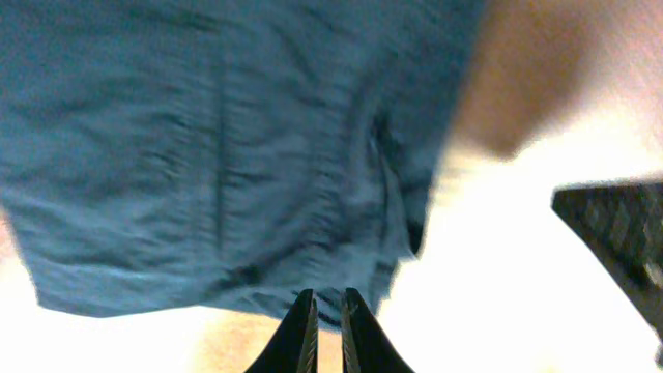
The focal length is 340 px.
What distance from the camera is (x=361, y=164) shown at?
19.0 cm

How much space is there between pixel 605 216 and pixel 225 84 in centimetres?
19.6

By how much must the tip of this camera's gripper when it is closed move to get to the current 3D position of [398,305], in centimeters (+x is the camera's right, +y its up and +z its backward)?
(5.2, -5.9, -16.8)

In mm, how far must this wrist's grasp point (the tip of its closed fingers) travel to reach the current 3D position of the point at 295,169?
108

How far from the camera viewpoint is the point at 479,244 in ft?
0.785

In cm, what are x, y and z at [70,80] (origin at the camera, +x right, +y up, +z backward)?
(-12.7, 5.2, -16.2)

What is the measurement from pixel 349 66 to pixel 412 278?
162 millimetres

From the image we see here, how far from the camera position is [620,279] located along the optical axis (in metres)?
0.149

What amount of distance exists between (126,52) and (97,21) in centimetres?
1.6

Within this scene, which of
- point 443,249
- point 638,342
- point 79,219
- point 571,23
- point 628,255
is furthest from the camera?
point 638,342

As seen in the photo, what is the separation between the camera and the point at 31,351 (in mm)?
295

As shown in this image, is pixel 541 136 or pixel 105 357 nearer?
pixel 541 136

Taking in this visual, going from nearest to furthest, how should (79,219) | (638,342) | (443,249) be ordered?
(79,219) → (443,249) → (638,342)

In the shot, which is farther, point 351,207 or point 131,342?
point 131,342

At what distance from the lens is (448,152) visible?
0.214 meters

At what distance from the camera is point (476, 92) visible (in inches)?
7.83

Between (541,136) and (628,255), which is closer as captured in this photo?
(628,255)

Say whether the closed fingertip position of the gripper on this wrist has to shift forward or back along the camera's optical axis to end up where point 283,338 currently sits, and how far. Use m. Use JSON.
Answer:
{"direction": "back", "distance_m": 0.029}

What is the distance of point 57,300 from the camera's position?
229 millimetres

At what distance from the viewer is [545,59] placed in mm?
191

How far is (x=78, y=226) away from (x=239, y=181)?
0.350 ft

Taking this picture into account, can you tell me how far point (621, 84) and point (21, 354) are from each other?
502mm

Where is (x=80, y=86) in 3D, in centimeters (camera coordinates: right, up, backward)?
(-12.4, 5.0, -16.4)

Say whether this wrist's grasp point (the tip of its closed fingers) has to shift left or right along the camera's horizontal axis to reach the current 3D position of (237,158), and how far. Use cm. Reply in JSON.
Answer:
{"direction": "left", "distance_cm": 5.2}

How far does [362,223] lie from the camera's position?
0.648 feet

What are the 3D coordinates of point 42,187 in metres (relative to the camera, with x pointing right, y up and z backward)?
(-0.171, 0.000, -0.196)

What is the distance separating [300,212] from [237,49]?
0.094 meters
